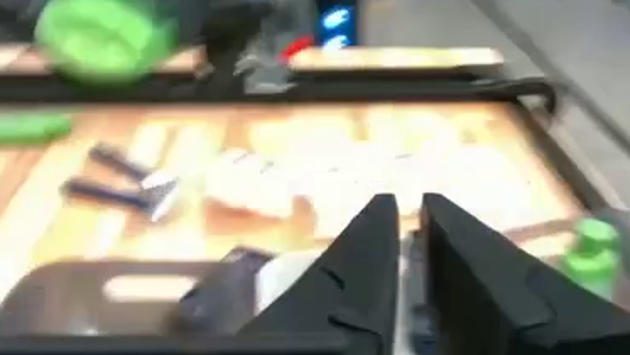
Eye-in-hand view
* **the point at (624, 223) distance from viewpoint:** 386 mm
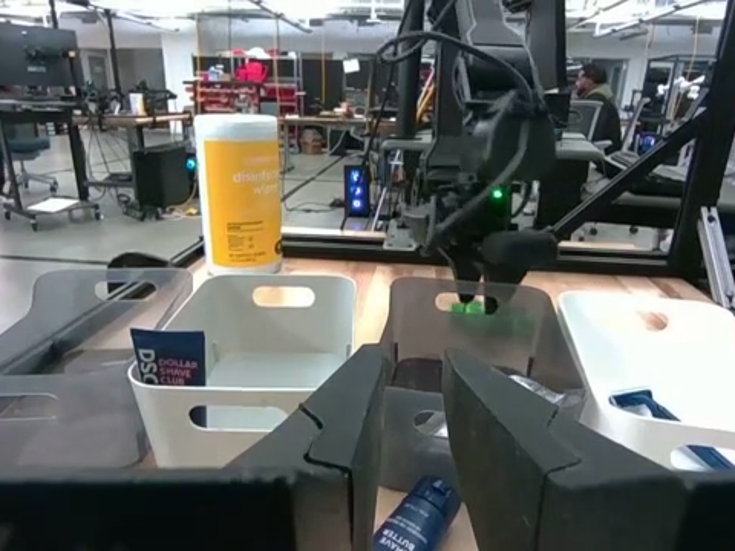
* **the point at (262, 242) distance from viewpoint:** 649 mm
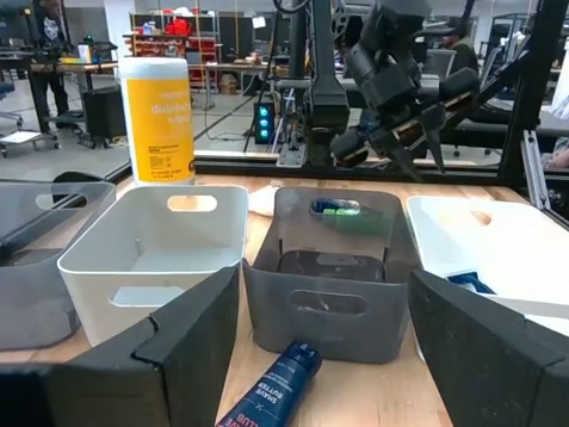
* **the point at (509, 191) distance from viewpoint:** 689 mm
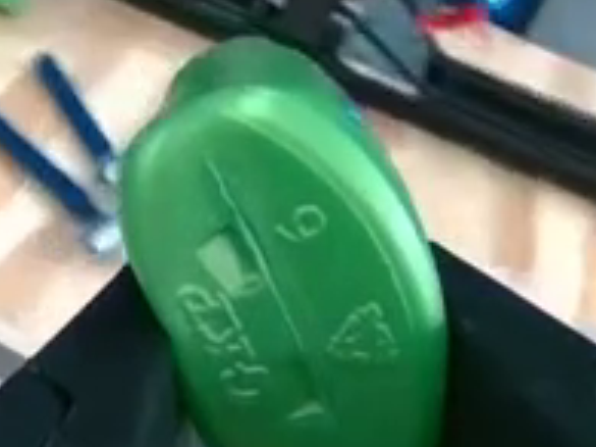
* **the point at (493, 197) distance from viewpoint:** 613 mm
